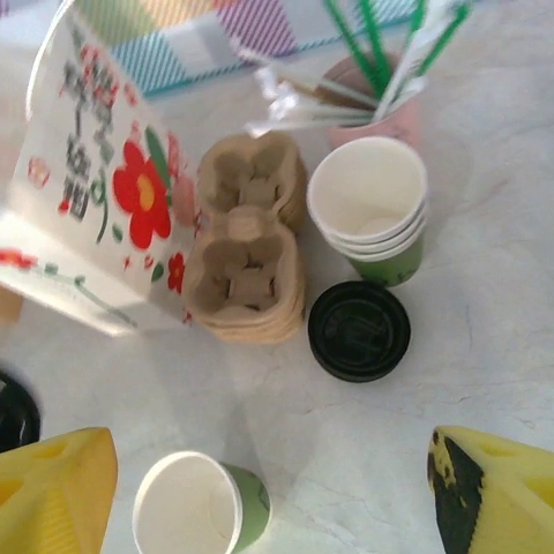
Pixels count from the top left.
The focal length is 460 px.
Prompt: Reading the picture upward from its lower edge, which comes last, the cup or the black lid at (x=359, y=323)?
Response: the black lid

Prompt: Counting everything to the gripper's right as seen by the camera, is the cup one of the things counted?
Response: no

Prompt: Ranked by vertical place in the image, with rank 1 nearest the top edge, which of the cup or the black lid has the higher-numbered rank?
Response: the cup

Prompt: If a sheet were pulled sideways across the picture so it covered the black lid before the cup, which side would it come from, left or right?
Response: right

